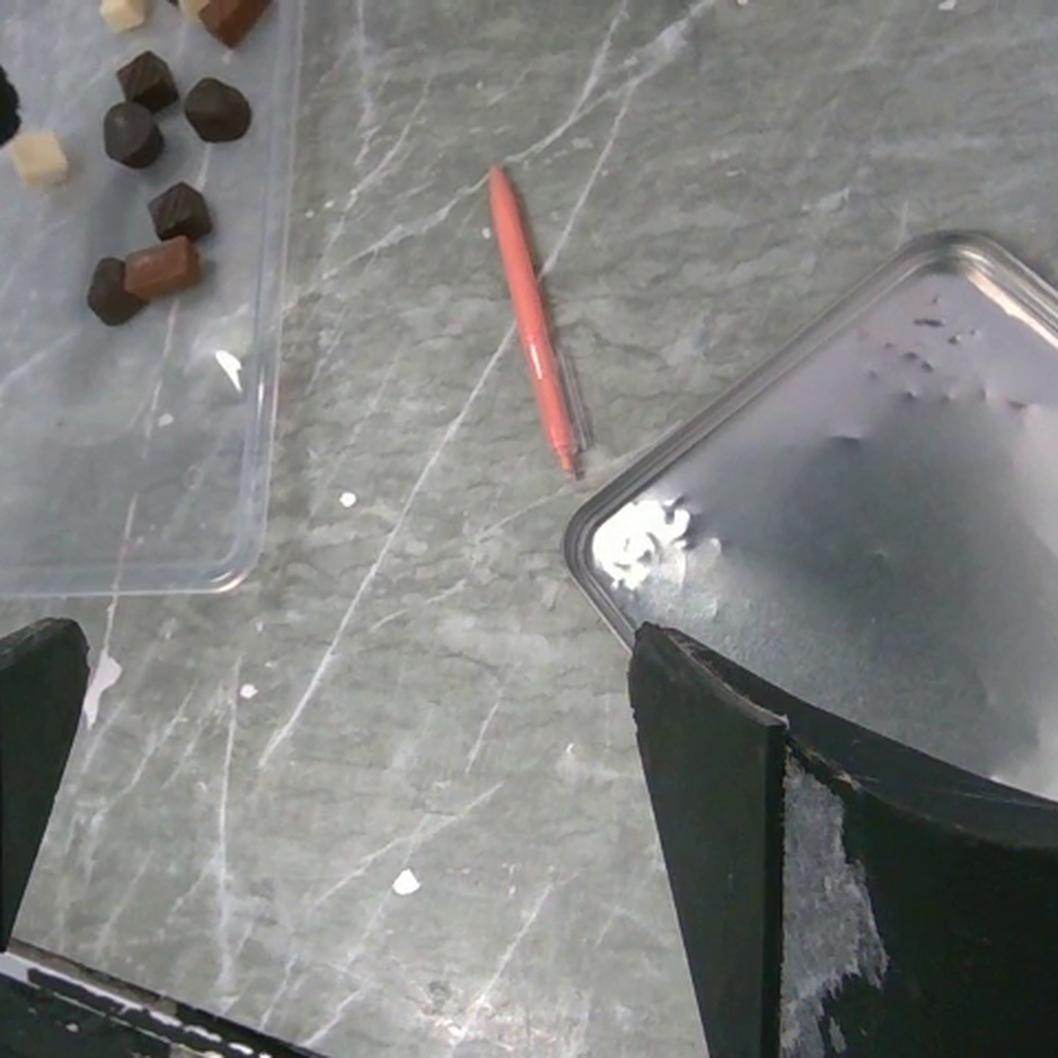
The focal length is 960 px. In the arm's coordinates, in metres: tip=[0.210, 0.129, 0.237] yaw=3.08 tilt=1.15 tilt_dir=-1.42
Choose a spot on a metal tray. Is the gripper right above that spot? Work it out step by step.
Metal tray: at (948, 523)
Going straight down, the gripper lands at: (646, 706)
Offset right in the picture ~ 0.105 m
Offset up in the picture ~ 0.059 m
Picture right, in the arm's axes = (cos(yaw), sin(yaw)) = (cos(3.08), sin(3.08)) = (-0.998, 0.062)
Picture up, in the arm's axes = (-sin(yaw), cos(yaw)) = (-0.062, -0.998)
Move = offset right * picture right + offset up * picture up = 0.105 * (-0.998, 0.062) + 0.059 * (-0.062, -0.998) = (-0.108, -0.052) m
New position = tip + move = (0.210, 0.129) + (-0.108, -0.052) = (0.102, 0.077) m
Length of the move = sqrt((-0.108)**2 + (-0.052)**2) = 0.120 m
Lined up (within 0.02 m)? 0.120 >= 0.02, so no
